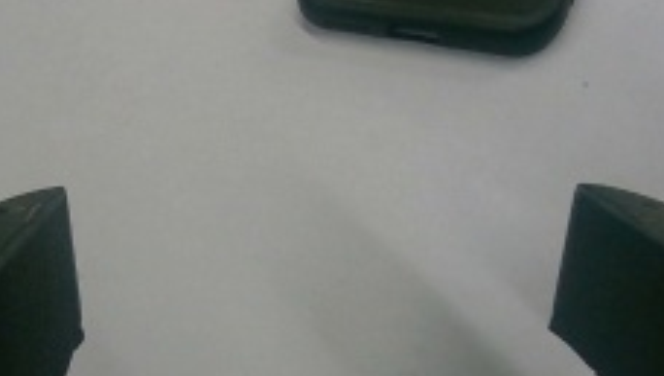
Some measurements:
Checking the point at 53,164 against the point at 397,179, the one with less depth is the point at 397,179.
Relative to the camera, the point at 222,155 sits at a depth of 18.2 cm.
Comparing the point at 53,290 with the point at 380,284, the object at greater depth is the point at 380,284.
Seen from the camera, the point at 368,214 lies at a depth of 16.2 cm.
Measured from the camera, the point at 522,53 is 17.7 cm away.
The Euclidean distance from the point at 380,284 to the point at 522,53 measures 7.5 cm.
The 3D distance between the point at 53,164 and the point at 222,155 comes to 5.8 cm.
